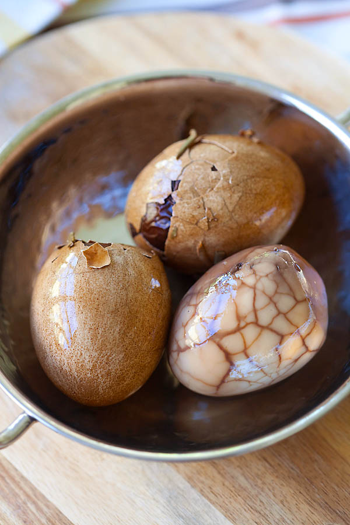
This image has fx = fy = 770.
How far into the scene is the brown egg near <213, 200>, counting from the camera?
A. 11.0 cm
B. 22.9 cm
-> B
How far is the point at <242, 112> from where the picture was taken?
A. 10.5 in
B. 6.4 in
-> A
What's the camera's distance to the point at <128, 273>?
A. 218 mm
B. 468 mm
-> A
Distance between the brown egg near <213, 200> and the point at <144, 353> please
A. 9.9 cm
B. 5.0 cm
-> B
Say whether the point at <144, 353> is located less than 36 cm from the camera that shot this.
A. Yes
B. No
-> A
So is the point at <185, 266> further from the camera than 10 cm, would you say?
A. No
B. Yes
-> B
